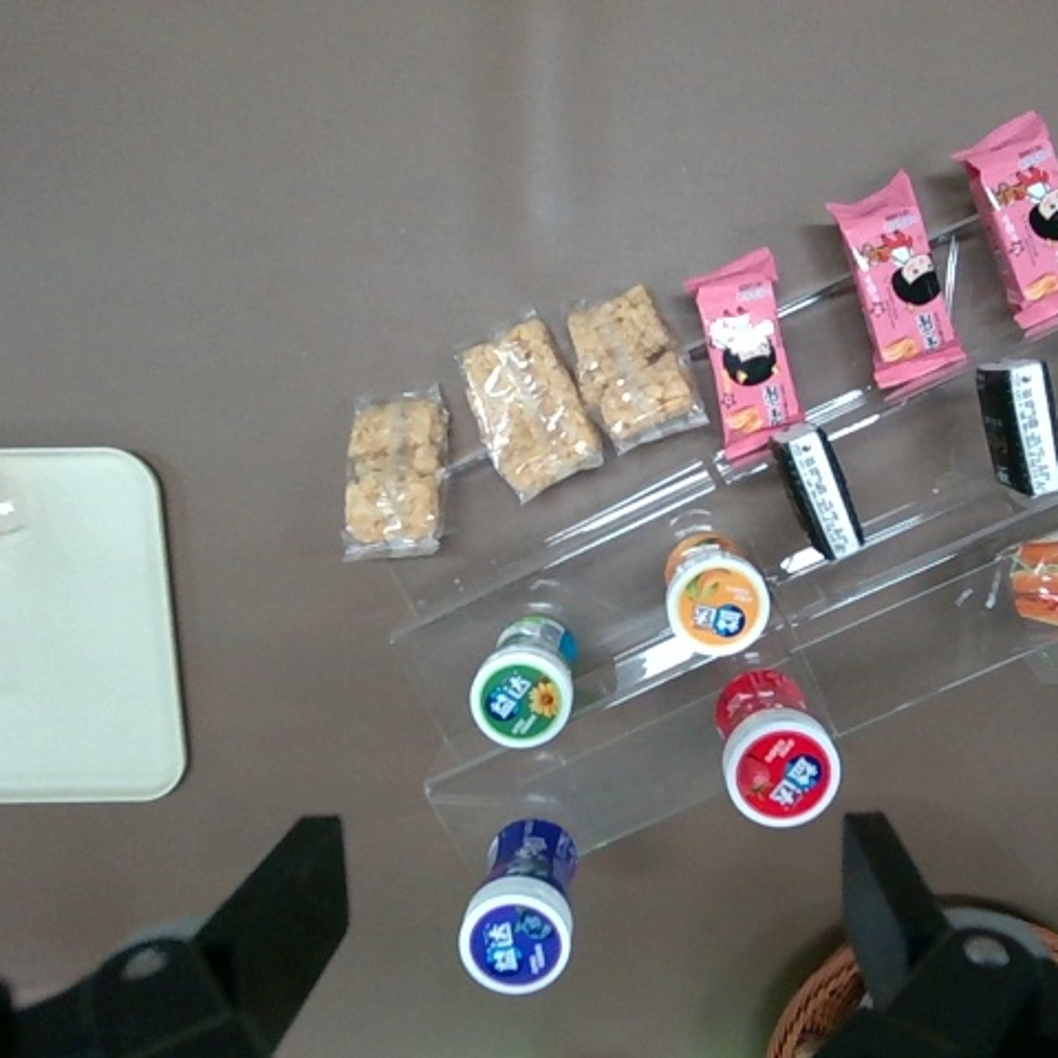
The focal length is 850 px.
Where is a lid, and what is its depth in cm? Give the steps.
Location: (516, 931)
Edges: (515, 878), (515, 992)
Apparent size = 992 - 878 = 114 px
Actual size: about 5.6 cm
Depth = focal length * actual size / apparent size = 850 * 5.6 / 114 = 41.8 cm
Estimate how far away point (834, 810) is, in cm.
65.4
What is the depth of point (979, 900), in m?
0.666
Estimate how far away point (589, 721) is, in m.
0.635
